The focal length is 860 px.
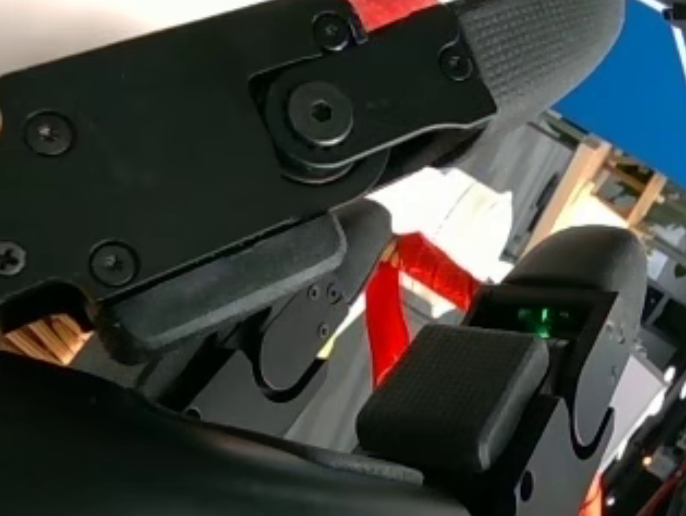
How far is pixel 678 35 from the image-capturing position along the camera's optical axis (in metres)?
1.160

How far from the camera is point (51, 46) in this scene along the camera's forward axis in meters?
0.283

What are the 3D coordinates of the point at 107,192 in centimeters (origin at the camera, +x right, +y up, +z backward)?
(-2.4, 0.7, -9.3)

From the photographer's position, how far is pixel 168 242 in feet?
0.308

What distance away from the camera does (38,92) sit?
0.301ft

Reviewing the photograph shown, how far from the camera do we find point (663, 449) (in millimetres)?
6008

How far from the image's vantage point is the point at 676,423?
19.561 feet

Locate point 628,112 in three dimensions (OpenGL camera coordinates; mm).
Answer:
(443, 228, -1293)

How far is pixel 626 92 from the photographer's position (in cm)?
127.7

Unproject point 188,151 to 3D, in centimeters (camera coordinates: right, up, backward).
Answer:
(-1.6, 1.1, -9.7)

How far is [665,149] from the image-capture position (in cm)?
128.2

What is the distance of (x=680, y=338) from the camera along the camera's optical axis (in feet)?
19.127
